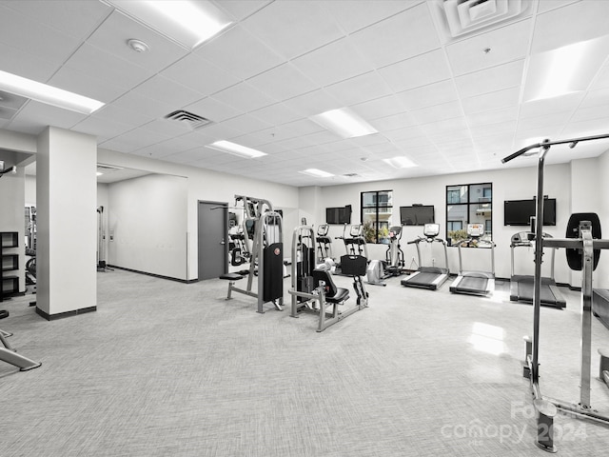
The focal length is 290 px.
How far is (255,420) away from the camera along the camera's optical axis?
86.7 inches

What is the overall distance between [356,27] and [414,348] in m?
3.42

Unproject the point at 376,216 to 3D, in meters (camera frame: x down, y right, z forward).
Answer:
(-0.42, 2.55, 10.18)

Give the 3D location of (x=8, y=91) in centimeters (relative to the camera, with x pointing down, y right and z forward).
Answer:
(-158, -343, 332)

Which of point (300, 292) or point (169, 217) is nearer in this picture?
point (300, 292)

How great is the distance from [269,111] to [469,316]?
177 inches

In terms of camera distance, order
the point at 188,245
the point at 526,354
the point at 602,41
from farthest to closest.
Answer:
1. the point at 188,245
2. the point at 526,354
3. the point at 602,41

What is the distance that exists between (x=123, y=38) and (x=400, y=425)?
3811mm

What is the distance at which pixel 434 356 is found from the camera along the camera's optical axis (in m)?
3.28

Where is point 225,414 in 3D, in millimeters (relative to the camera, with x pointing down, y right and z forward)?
(1472, -621, 2271)

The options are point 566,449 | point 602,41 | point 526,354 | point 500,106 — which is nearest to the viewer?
point 566,449

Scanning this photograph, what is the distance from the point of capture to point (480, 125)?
14.7ft

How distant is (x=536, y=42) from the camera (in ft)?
8.03

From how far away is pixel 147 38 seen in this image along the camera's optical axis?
2.41 metres

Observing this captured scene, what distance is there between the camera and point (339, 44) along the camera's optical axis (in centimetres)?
250

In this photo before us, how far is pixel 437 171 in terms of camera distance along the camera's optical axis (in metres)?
8.22

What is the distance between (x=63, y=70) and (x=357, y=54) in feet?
9.68

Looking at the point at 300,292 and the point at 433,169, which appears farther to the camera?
the point at 433,169

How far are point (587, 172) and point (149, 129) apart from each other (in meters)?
9.02

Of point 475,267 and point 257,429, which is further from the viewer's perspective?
point 475,267

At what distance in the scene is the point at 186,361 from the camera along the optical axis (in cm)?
316

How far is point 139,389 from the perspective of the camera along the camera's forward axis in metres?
2.61

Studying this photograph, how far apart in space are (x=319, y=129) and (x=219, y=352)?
11.6 ft
